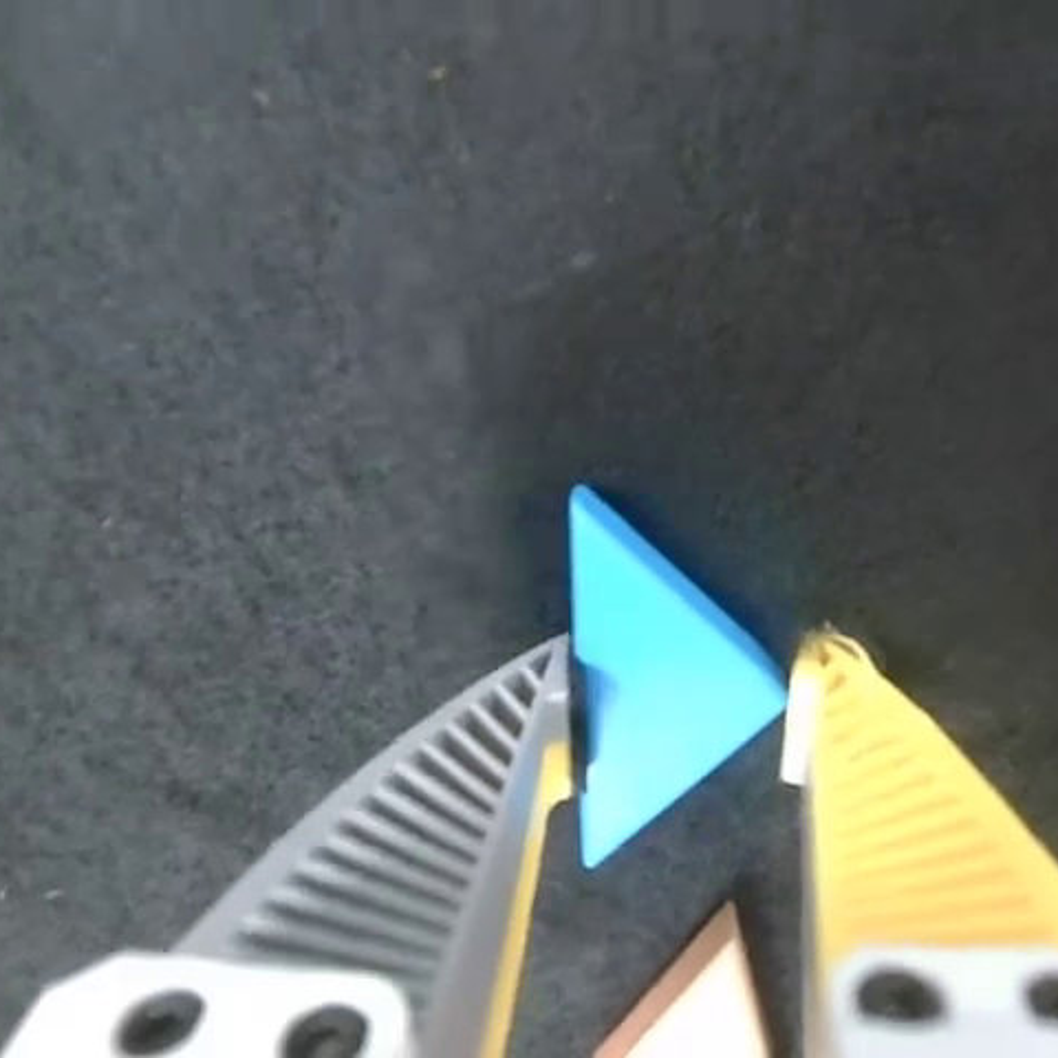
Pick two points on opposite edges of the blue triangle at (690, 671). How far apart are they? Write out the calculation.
Physical size ≈ 2.1 cm
Edge pixels: (577, 677), (773, 667)
Apparent size = √((773 - 577)² + (677 - 667)²) = 196 px
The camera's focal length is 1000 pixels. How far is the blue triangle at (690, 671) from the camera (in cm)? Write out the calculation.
Distance = focal length × physical size / apparent size = 1000 × 2.1 / 196 = 10.7 cm
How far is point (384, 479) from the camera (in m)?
0.10
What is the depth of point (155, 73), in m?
0.09
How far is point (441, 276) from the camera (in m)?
0.09
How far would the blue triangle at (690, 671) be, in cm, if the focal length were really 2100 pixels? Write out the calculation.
Distance = focal length × physical size / apparent size = 2100 × 2.1 / 196 = 22.5 cm
